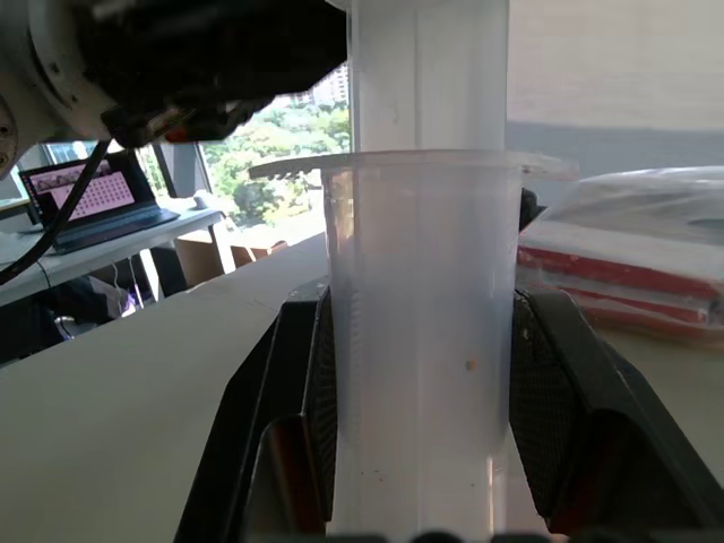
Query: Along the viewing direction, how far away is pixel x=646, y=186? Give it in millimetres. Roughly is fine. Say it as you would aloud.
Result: Four hundred eighty-two millimetres
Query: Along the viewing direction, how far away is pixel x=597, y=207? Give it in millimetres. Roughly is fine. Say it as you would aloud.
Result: Four hundred seventy-five millimetres
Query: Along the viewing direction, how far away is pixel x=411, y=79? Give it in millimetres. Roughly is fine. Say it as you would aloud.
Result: Seventy-five millimetres
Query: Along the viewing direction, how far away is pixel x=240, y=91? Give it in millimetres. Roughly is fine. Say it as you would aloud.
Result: One hundred twenty-three millimetres
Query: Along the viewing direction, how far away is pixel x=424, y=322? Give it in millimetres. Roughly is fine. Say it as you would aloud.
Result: Seventy-eight millimetres
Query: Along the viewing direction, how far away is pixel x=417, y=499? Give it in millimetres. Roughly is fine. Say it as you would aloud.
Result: Eighty-eight millimetres
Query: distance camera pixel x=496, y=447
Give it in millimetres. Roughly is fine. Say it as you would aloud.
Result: Eighty-six millimetres
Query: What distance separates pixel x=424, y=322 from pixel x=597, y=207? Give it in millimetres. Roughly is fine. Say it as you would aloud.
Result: Four hundred seventy-four millimetres
